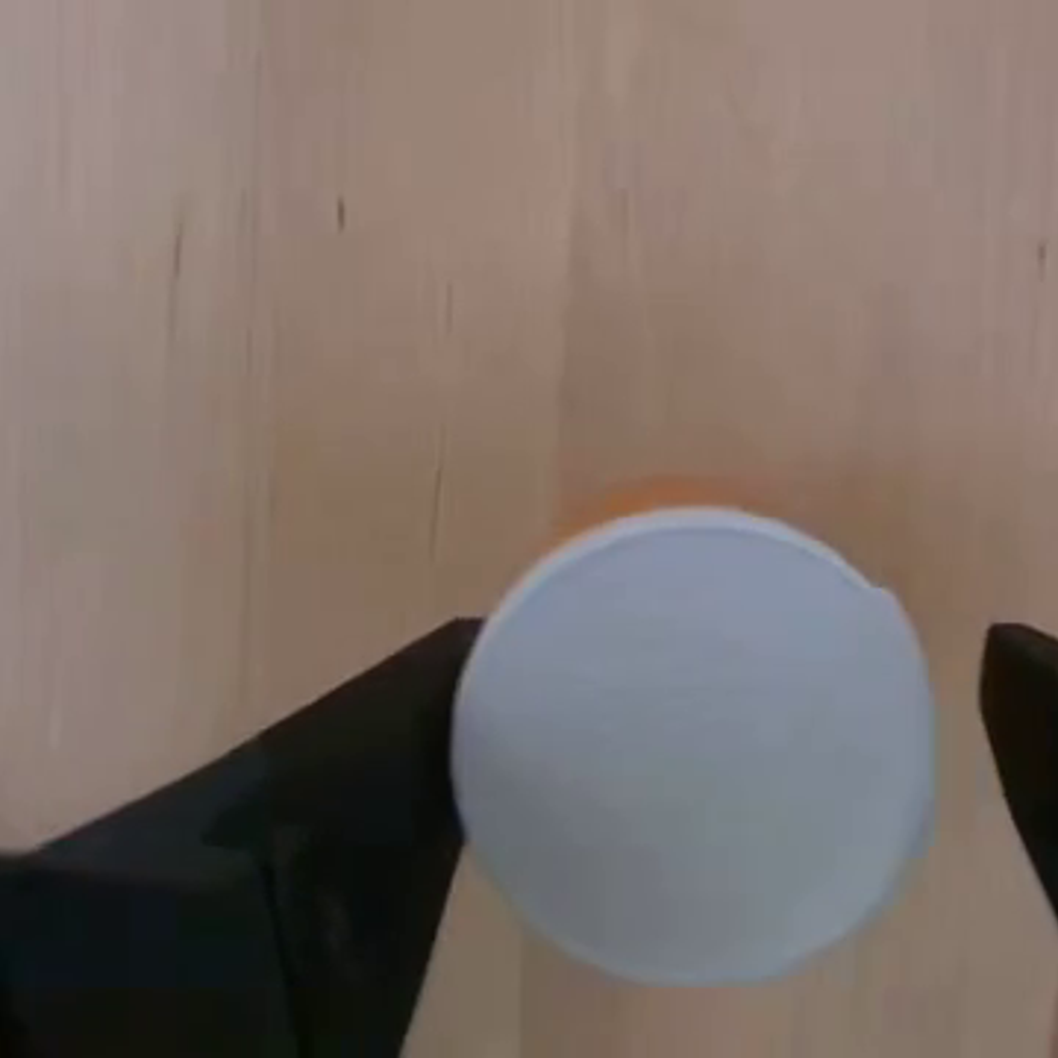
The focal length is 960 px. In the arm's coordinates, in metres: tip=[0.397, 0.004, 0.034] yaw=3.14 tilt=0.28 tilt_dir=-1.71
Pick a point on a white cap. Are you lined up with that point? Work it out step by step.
White cap: at (695, 739)
Spot straight below the gripper: (744, 693)
Offset right in the picture ≈ -0.008 m
Offset up in the picture ≈ 0.001 m
Picture right, in the arm's axes = (cos(yaw), sin(yaw)) = (cos(3.14), sin(3.14)) = (-1.000, 0.002)
Picture up, in the arm's axes = (-sin(yaw), cos(yaw)) = (-0.002, -1.000)
Move = offset right * picture right + offset up * picture up = -0.008 * (-1.000, 0.002) + 0.001 * (-0.002, -1.000) = (0.008, -0.001) m
Target = tip + move = (0.397, 0.004) + (0.008, -0.001) = (0.405, 0.003) m
Length of the move = sqrt(0.008^2 + (-0.001)^2) = 0.008 m
Lined up (within 0.02 m)? 0.008 < 0.02, so yes
